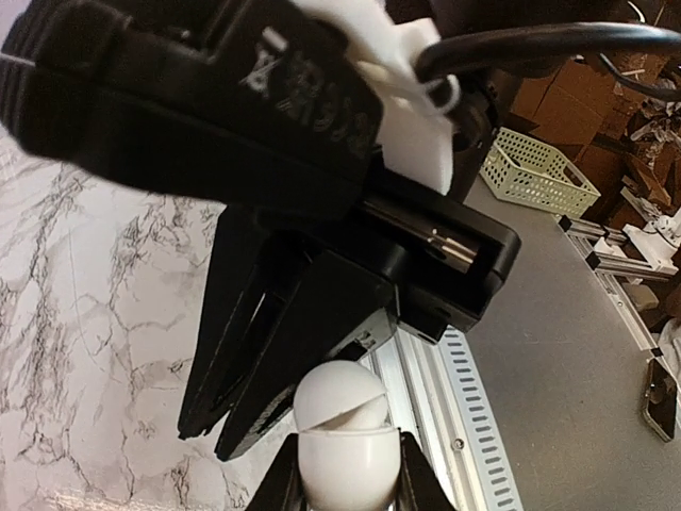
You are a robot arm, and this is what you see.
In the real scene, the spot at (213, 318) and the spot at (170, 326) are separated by 22.4 cm, point to point.
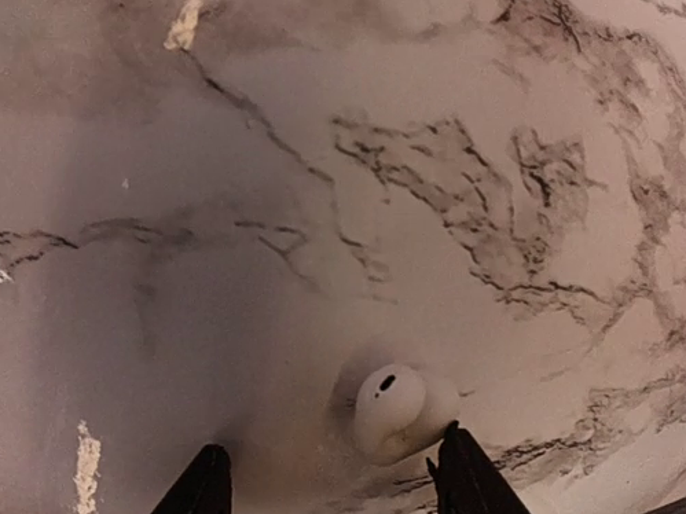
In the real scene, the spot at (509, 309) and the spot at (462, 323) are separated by 1.3 cm, point to point.
